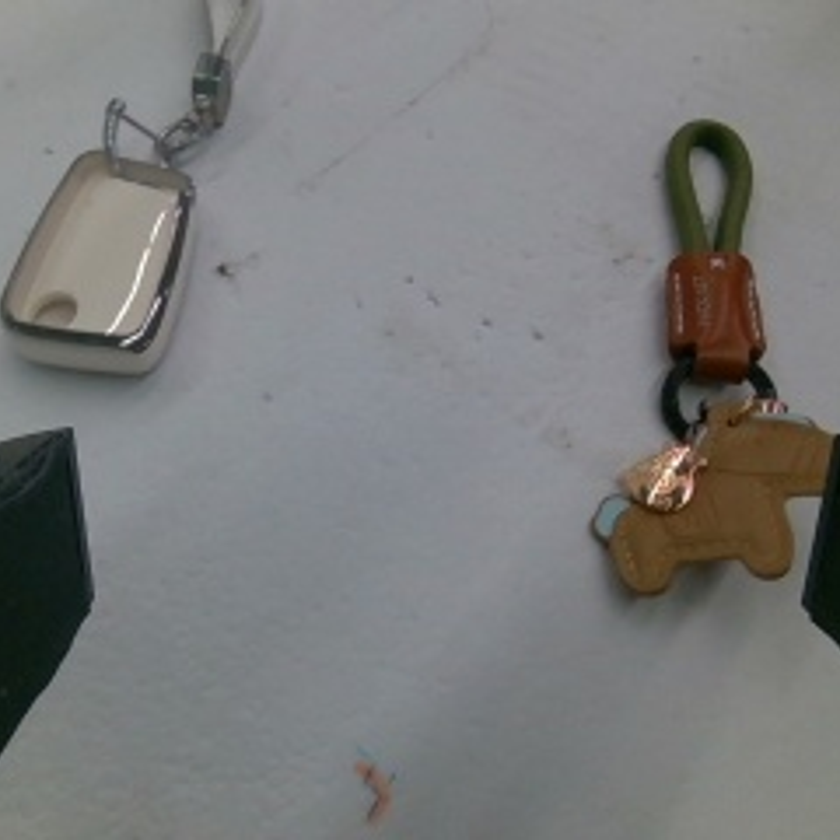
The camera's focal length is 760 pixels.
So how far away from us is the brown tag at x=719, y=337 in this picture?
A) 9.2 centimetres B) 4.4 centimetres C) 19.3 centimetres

C) 19.3 centimetres

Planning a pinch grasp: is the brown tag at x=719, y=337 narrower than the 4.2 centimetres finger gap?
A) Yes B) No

A) Yes

